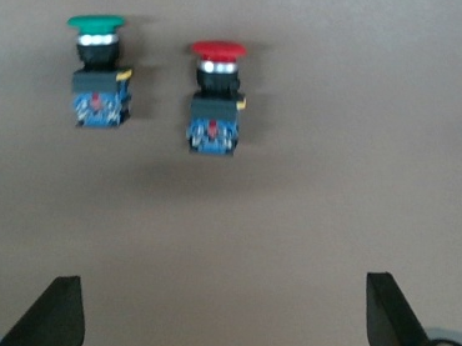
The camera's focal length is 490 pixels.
Is the red button located at column 217, row 99 to the gripper's left or to its right? Reply in plain English.
To center on the red button located at column 217, row 99, the arm must translate left.

Tell me how far into the scene the red button located at column 217, row 99 sits, measured from the camera. Reply in plain English.
Looking through the camera, the red button located at column 217, row 99 is about 34.2 cm away.

